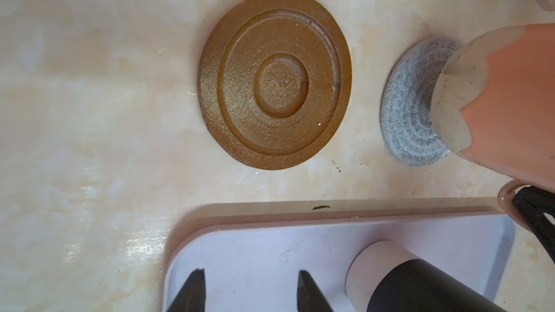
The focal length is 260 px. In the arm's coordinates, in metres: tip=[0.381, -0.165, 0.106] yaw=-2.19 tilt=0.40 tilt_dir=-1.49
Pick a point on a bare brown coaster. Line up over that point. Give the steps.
Bare brown coaster: at (275, 68)
Going straight down, the gripper lands at: (205, 182)
Error right in the picture ≈ 0.047 m
Error up in the picture ≈ 0.073 m
Picture right, in the arm's axes = (cos(yaw), sin(yaw)) = (cos(-2.19), sin(-2.19)) = (-0.580, -0.814)
Picture up, in the arm's axes = (-sin(yaw), cos(yaw)) = (0.814, -0.580)
Move = error right × picture right + error up × picture up = 0.047 × (-0.580, -0.814) + 0.073 × (0.814, -0.580) = (0.032, -0.081) m
Target = tip + move = (0.381, -0.165) + (0.032, -0.081) = (0.413, -0.246) m
Length of the move = √(0.032² + (-0.081)²) = 0.087 m
Lined up to begin with (within 0.02 m)? 0.087 ≥ 0.02, so no
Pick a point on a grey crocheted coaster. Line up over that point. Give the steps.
Grey crocheted coaster: at (416, 146)
Going straight down, the gripper lands at: (205, 182)
Error right in the picture ≈ 0.184 m
Error up in the picture ≈ 0.011 m
Picture right, in the arm's axes = (cos(yaw), sin(yaw)) = (cos(-2.19), sin(-2.19)) = (-0.580, -0.814)
Picture up, in the arm's axes = (-sin(yaw), cos(yaw)) = (0.814, -0.580)
Move = error right × picture right + error up × picture up = 0.184 × (-0.580, -0.814) + 0.011 × (0.814, -0.580) = (-0.098, -0.156) m
Target = tip + move = (0.381, -0.165) + (-0.098, -0.156) = (0.283, -0.321) m
Length of the move = √((-0.098)² + (-0.156)²) = 0.184 m
Lined up to begin with (within 0.02 m)? 0.184 ≥ 0.02, so no
